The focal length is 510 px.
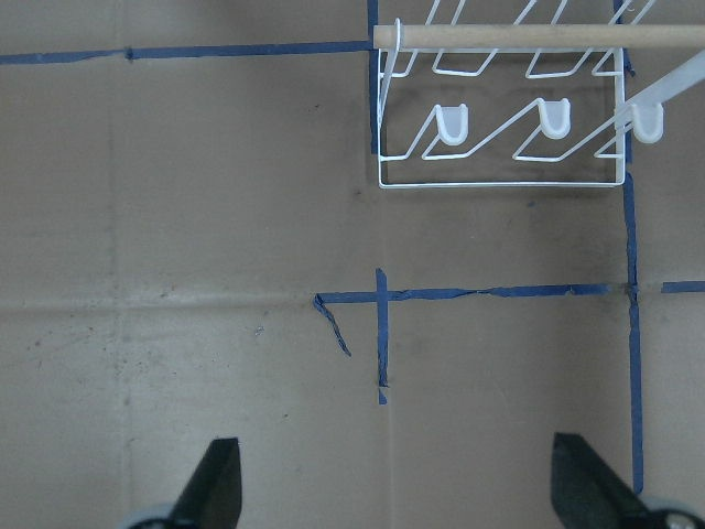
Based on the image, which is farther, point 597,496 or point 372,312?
point 372,312

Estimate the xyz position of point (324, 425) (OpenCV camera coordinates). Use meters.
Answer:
(-0.029, 0.154, 0.488)

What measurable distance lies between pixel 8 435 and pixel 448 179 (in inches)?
19.27

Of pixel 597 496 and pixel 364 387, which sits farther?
pixel 364 387

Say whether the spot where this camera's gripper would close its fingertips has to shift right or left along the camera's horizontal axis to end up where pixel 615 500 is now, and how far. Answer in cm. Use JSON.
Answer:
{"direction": "right", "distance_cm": 4.5}

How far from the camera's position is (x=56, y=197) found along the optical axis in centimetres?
49.0

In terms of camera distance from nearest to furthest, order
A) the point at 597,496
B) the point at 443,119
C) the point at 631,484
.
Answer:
the point at 597,496
the point at 443,119
the point at 631,484

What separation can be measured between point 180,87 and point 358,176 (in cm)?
19.1

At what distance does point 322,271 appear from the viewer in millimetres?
490

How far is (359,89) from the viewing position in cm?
49.1

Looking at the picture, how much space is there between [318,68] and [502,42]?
22.1 centimetres

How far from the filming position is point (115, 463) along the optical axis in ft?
1.604

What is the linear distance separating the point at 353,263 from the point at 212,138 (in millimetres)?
181

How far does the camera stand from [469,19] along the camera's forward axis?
19.34 inches

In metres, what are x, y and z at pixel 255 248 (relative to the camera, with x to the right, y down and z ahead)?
(-0.095, -0.015, 0.490)

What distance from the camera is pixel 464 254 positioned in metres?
0.490

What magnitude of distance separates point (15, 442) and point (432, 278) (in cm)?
43.0

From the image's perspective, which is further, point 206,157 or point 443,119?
point 206,157

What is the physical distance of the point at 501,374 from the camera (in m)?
0.489

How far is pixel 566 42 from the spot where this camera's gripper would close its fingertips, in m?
0.277

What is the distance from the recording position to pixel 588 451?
13.2cm

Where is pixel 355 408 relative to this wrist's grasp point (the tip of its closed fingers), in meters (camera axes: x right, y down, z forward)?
(-0.011, 0.080, 0.328)

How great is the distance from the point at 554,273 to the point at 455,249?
97 millimetres

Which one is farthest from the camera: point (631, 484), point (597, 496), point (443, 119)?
point (631, 484)

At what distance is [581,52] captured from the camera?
0.489 metres

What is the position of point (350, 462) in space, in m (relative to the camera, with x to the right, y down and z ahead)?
(-0.004, 0.188, 0.488)

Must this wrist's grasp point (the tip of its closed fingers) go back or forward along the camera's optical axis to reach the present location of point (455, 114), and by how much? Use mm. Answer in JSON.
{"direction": "forward", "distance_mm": 170}
